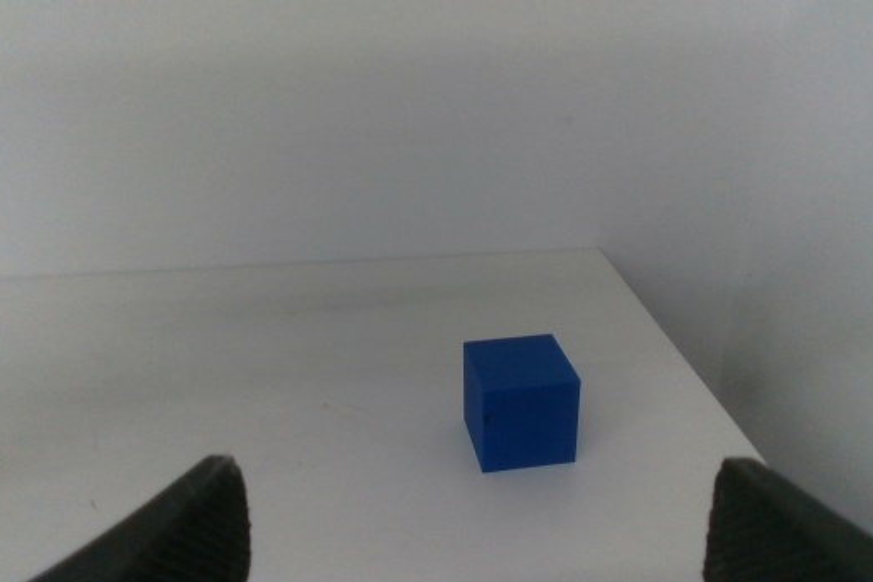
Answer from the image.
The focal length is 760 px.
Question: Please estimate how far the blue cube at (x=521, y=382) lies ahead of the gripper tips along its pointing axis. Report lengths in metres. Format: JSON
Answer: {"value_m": 0.246}

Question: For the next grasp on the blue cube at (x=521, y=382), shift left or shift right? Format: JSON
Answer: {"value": "right"}

